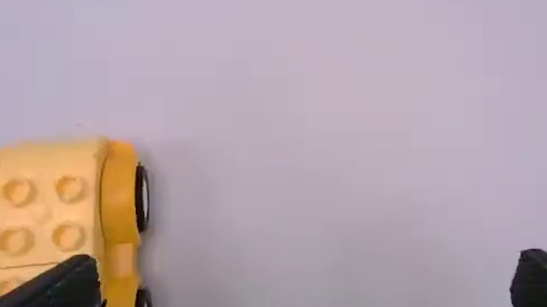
fingers to the yellow car forward along the approach axis ... 4.8 centimetres
the yellow car left/right of gripper ... left
